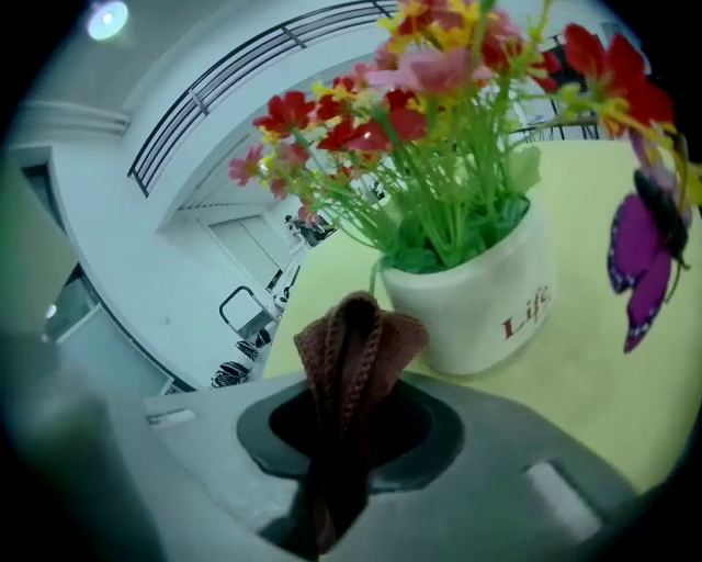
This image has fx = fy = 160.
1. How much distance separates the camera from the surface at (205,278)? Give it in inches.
Approximately 87.1 in.
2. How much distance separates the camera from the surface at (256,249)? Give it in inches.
Approximately 173.3 in.
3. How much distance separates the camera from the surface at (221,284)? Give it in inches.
Approximately 97.0 in.
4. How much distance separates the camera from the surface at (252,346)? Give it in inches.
Approximately 68.1 in.
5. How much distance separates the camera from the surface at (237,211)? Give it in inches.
Approximately 158.3 in.
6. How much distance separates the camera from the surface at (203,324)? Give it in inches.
Approximately 71.3 in.
